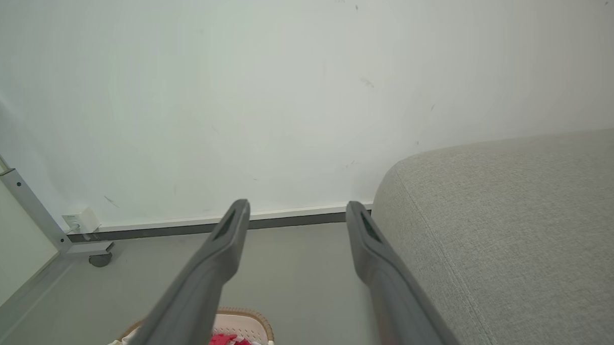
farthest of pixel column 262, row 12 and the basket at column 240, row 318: pixel column 262, row 12
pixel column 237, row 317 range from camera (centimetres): 43.1
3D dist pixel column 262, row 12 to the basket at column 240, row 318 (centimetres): 64.6
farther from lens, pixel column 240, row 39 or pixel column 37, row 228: pixel column 37, row 228
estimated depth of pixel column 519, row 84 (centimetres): 60.6
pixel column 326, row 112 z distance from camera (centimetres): 66.6
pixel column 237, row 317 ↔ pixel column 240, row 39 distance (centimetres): 60.8
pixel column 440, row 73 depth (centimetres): 60.7
